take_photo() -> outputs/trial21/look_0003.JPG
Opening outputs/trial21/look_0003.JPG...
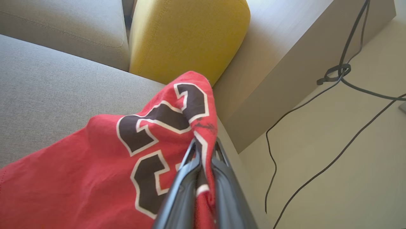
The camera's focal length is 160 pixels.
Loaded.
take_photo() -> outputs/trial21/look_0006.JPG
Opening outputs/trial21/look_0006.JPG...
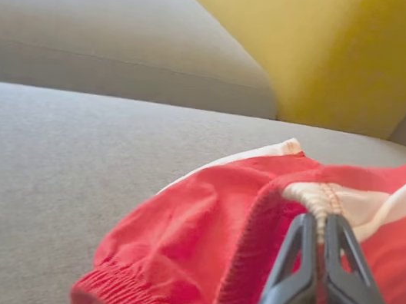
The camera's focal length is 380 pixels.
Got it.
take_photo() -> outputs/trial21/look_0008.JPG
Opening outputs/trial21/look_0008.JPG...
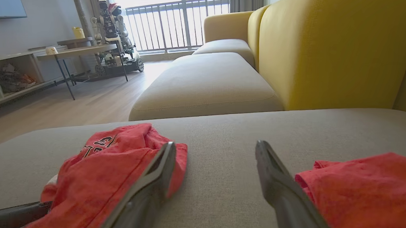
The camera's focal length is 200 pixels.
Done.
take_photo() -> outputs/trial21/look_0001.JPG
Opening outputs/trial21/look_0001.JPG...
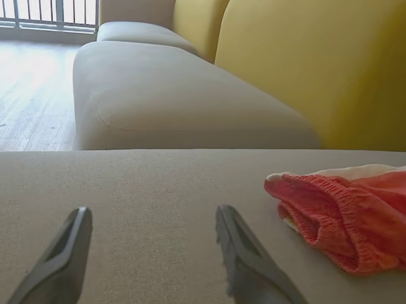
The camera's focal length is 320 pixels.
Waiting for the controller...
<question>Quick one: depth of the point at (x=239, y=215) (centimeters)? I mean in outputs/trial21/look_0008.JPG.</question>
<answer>21.6</answer>
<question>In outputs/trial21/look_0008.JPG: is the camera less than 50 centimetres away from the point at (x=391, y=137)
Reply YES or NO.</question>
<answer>YES.</answer>
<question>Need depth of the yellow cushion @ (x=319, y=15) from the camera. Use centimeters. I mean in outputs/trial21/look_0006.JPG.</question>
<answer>75.2</answer>
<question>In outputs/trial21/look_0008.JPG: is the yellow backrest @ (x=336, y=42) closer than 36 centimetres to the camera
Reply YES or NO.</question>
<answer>NO.</answer>
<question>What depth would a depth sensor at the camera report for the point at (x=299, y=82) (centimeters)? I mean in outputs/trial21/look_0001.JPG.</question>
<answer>100.7</answer>
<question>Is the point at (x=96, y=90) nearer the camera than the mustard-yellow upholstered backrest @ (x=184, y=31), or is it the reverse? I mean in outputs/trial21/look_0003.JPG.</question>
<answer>point at (x=96, y=90)</answer>
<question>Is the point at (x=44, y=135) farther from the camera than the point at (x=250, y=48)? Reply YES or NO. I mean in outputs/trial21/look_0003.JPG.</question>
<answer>NO.</answer>
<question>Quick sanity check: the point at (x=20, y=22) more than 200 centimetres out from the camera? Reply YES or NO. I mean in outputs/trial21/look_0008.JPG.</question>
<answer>YES.</answer>
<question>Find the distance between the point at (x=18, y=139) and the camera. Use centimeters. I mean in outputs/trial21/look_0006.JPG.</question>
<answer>30.9</answer>
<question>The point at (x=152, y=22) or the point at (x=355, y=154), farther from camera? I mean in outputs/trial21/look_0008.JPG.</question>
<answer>point at (x=152, y=22)</answer>
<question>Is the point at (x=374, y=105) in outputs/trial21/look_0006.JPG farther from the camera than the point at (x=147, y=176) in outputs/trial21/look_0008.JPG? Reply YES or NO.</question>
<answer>YES.</answer>
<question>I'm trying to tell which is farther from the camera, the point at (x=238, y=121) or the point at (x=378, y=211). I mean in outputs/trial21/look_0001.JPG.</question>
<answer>point at (x=238, y=121)</answer>
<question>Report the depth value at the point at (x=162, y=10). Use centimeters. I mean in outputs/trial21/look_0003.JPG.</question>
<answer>44.7</answer>
